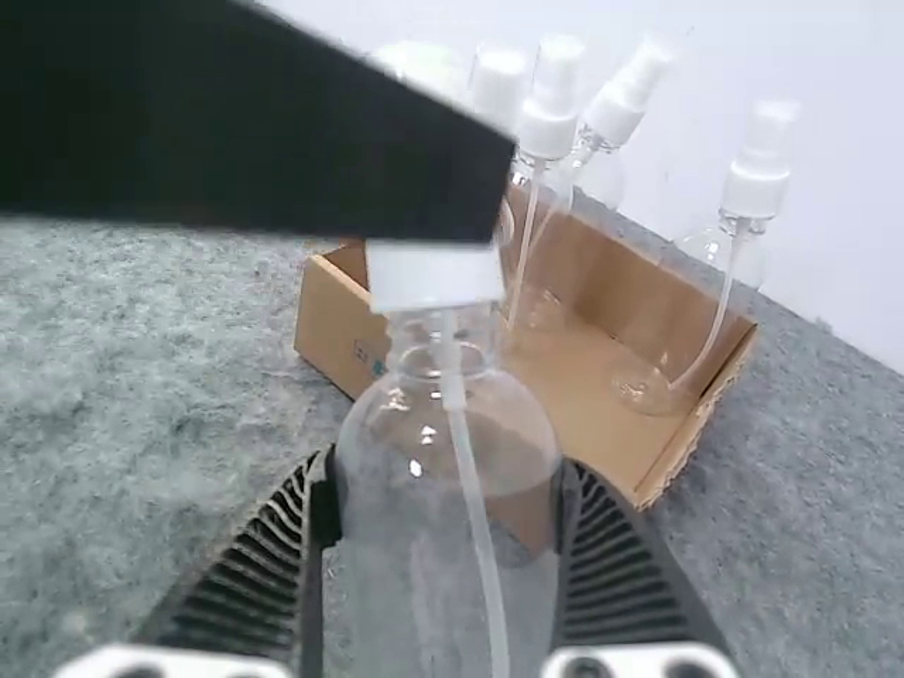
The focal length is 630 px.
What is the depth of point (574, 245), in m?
0.336
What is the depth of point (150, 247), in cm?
31.6
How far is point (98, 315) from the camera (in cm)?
27.5
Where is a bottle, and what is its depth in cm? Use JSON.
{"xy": [664, 382], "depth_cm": 33.9}
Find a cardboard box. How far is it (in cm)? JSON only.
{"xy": [639, 451], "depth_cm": 30.0}
